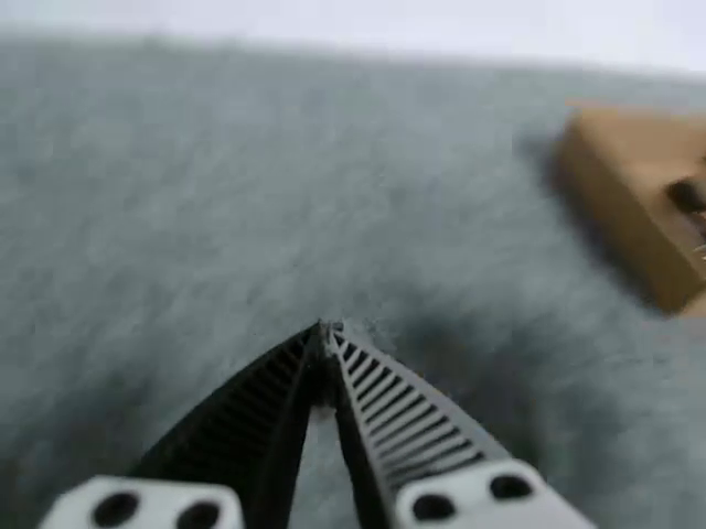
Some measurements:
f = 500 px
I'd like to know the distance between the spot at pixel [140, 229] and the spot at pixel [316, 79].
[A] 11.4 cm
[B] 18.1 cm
[B]

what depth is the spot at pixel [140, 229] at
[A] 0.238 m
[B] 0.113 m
[A]

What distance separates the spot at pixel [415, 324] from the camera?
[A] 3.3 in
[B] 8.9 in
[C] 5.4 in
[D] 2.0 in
[B]

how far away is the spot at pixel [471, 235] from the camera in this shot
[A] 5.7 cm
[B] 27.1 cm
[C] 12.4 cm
[B]

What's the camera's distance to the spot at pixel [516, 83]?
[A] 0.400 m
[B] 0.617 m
[A]

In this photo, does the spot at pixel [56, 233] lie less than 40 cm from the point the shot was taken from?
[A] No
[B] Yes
[B]

